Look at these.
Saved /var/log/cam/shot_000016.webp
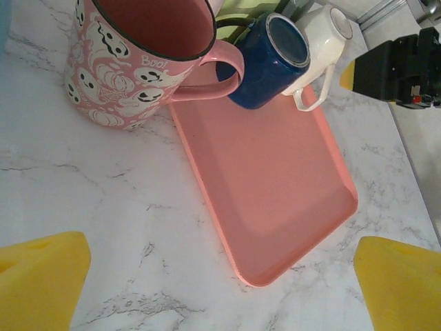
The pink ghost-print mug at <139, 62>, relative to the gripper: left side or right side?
Pretty sure it's left.
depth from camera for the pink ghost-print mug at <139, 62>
16.2 centimeters.
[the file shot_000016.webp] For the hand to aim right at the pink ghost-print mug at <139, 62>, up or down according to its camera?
Up, toward the pink ghost-print mug at <139, 62>.
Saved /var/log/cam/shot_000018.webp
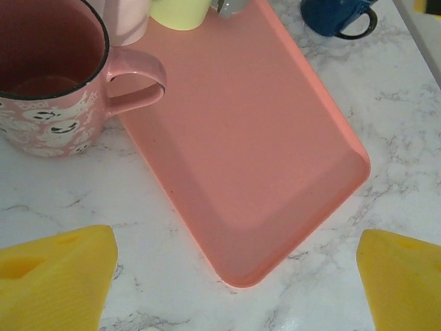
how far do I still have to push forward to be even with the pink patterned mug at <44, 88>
Around 18.7 centimeters forward.
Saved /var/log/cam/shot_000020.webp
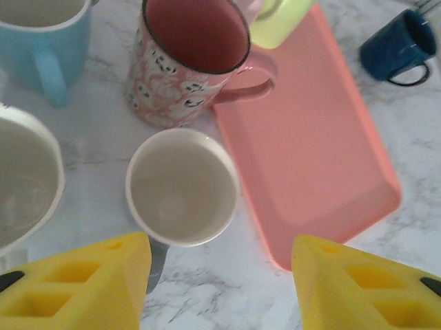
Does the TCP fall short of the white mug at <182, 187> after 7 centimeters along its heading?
yes
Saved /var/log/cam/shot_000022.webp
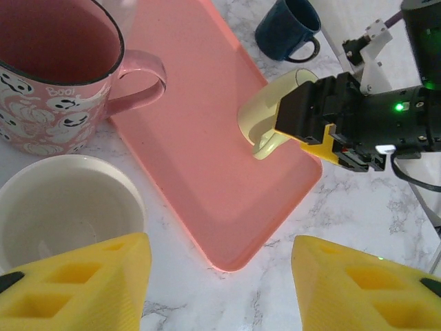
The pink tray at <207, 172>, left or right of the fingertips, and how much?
2.0 centimeters to the left, roughly.
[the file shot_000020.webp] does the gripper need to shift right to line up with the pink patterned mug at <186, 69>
no
